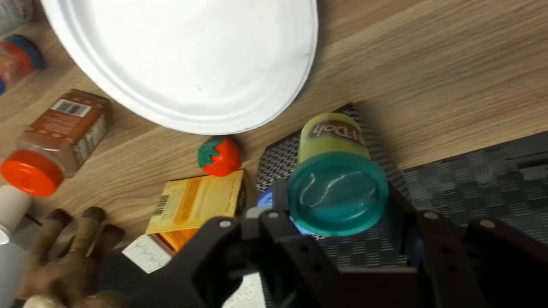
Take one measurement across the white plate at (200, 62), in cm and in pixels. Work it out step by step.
Physical span ~ 20.4 cm
Edges: (80, 67), (310, 67)
Span in pixels = 310 - 80 = 230 px
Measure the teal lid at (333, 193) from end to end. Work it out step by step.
Physical span ~ 4.8 cm
Edges: (288, 193), (388, 193)
Span in pixels = 388 - 288 = 100 px
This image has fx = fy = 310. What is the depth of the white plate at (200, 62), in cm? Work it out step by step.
Depth = focal length * physical span / span in pixels = 310 * 20.4 / 230 = 27.5 cm
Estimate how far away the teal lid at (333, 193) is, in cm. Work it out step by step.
Depth = focal length * physical span / span in pixels = 310 * 4.8 / 100 = 14.9 cm
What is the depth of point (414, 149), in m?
0.334
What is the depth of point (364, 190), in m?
0.145
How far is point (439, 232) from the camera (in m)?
0.112
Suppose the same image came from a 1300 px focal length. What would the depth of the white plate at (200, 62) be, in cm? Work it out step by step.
Depth = focal length * physical span / span in pixels = 1300 * 20.4 / 230 = 115.3 cm
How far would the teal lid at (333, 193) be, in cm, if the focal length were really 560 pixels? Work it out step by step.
Depth = focal length * physical span / span in pixels = 560 * 4.8 / 100 = 26.9 cm
